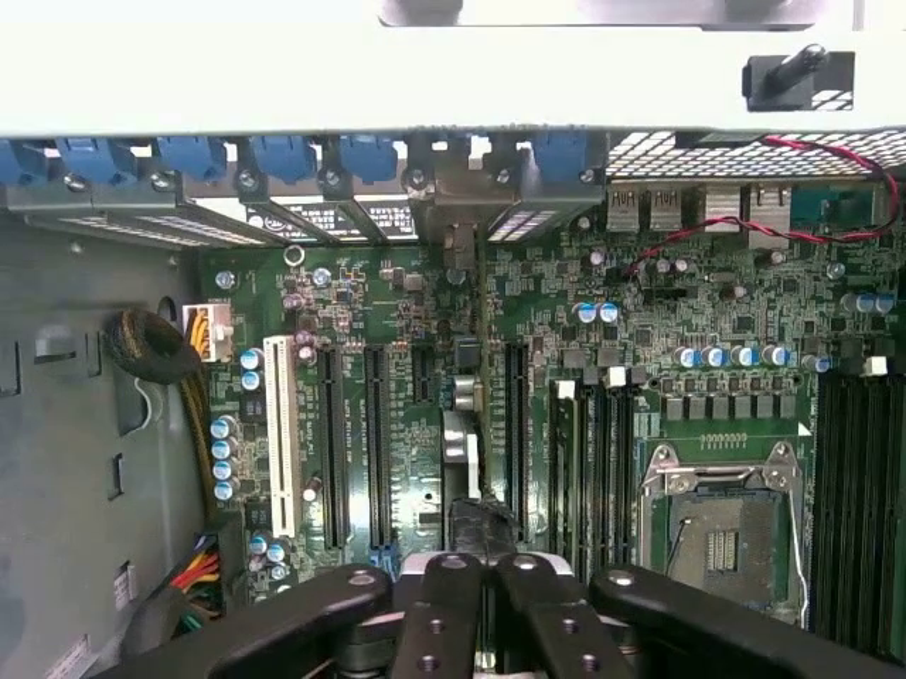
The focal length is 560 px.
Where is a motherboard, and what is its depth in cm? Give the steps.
Position in the image: (640, 406)
Edge pixels: (210, 388), (826, 418)
Size in the image = sqrt((826 - 210)^2 + (418 - 388)^2) = 617 px
Physical size: about 27.8 cm
Distance = focal length * physical size / size in the image = 560 * 27.8 / 617 = 25.2 cm
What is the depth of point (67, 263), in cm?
16.4
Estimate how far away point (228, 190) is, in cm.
13.4
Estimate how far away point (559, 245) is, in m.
0.244
